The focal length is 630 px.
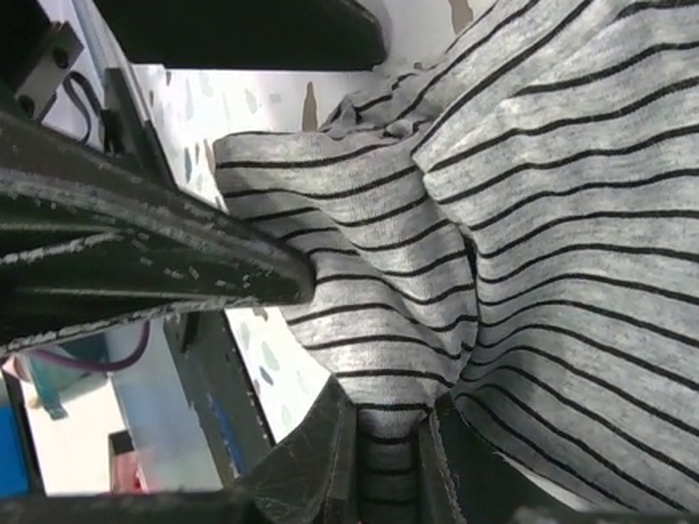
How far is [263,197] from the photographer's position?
123 mm

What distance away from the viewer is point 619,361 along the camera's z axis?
10.1cm

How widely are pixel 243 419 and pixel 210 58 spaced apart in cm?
21.7

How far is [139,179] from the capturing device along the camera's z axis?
10.8 centimetres

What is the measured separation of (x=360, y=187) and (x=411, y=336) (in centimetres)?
2.9

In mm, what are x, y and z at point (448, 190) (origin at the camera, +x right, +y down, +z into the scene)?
(17, -12, 107)

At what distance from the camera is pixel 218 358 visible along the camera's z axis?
1.194ft

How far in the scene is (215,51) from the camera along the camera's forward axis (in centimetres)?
17.4

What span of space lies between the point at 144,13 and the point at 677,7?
0.134 meters

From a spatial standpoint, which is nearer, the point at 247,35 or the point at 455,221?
the point at 455,221

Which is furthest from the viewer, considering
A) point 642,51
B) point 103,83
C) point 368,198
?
point 103,83

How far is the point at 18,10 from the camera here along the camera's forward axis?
0.173 m

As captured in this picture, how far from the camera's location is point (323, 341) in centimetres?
12.1

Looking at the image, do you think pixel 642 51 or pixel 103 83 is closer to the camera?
pixel 642 51

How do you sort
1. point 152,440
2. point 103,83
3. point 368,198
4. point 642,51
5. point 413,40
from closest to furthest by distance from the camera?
point 642,51, point 368,198, point 413,40, point 103,83, point 152,440

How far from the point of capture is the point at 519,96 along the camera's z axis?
0.324 ft

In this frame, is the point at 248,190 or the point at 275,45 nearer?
the point at 248,190

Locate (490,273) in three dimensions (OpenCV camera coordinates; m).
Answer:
(0.025, 0.002, 0.112)

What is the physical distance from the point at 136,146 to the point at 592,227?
369mm

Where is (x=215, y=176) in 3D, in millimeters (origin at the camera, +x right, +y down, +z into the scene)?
(-26, -17, 127)

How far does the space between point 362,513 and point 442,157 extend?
69mm

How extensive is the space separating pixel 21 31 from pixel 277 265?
110mm

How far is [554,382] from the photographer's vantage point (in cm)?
11.2
